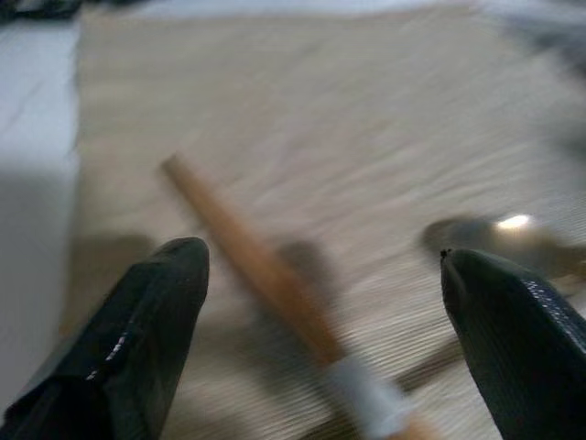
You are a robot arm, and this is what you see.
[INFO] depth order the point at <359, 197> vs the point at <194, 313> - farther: point at <359, 197>
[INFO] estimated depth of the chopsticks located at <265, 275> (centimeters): 14.5
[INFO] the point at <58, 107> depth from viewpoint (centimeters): 19.6
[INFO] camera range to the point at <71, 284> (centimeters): 14.0
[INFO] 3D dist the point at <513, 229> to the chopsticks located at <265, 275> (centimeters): 12.7
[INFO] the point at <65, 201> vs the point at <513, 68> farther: point at <513, 68>
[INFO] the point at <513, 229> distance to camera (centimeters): 18.3
